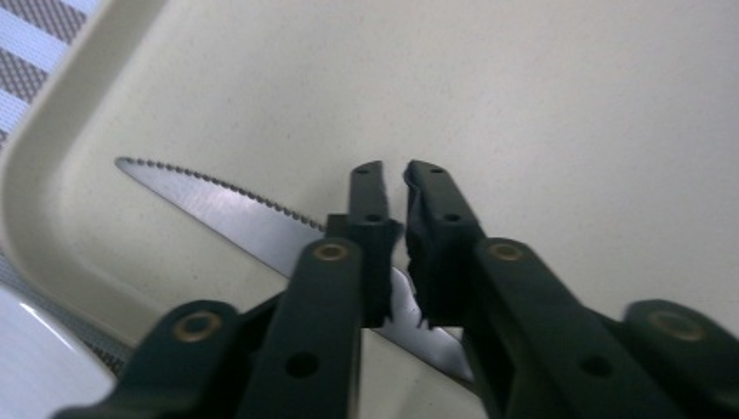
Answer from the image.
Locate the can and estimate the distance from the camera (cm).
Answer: not found
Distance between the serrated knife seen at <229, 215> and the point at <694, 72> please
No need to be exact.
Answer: roughly 17 cm
